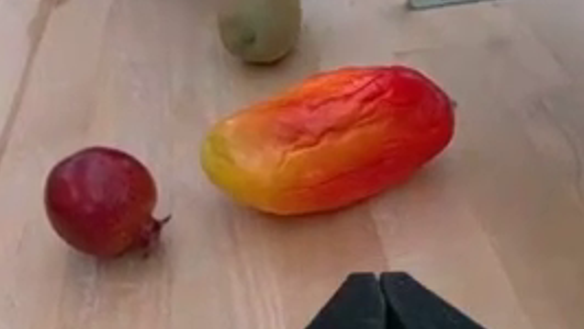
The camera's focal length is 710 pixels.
Camera distance of pixel (523, 139)? No need to be exact. Don't use digits.

Fifteen inches

Given pixel (488, 321) and pixel (492, 60), return the one farther from the camera.

Pixel (492, 60)

Checking: how far is pixel (567, 106) from my camera right now? No need to be exact. Don't use digits.

Fifteen inches

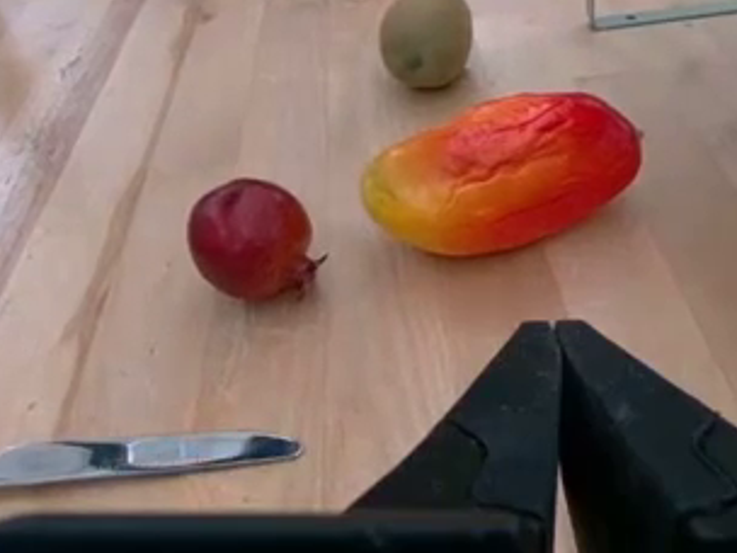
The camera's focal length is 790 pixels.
Camera distance of pixel (413, 394)? No need to be exact. Don't use digits.

Eleven inches

Checking: how far is pixel (190, 398) from my camera right now? No need to be exact. Don't use digits.

Twelve inches

